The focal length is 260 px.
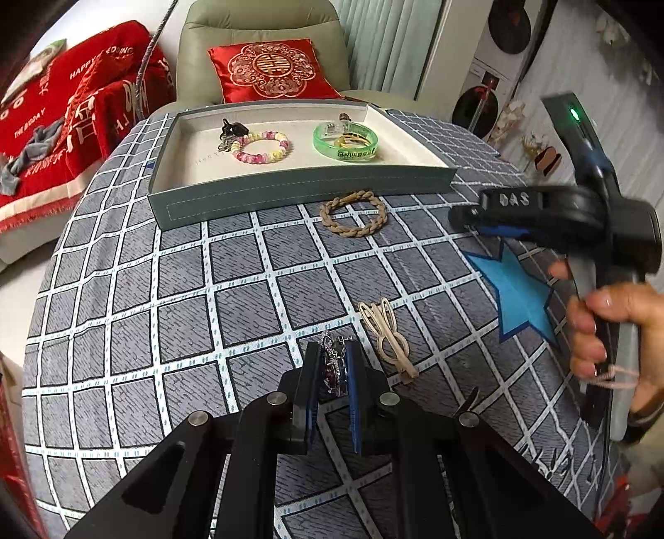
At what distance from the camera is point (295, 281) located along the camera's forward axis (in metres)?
0.157

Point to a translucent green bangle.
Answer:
(345, 142)

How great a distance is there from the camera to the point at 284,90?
65.1 centimetres

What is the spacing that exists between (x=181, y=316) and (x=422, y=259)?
0.172 meters

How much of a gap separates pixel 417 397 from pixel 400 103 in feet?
3.237

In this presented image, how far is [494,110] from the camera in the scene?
51.61 inches

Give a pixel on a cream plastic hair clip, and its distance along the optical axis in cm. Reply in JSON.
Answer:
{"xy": [386, 336], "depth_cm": 14.4}

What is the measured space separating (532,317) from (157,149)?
45.9cm

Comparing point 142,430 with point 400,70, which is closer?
point 142,430

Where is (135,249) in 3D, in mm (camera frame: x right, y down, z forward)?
(-151, -26, 150)

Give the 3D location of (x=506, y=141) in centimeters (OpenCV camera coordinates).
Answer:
(146.6, -121.2, 156.8)

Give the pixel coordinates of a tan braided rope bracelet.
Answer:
(354,212)

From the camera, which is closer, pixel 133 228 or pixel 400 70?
pixel 133 228

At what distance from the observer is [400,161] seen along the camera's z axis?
0.930ft

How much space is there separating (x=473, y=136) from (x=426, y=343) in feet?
1.983

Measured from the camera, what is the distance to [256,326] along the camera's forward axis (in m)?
0.135

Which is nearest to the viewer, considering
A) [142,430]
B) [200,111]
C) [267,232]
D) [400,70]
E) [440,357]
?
[142,430]

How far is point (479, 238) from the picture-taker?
0.225 metres

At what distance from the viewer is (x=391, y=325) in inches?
5.91

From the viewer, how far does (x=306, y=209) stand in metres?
0.199
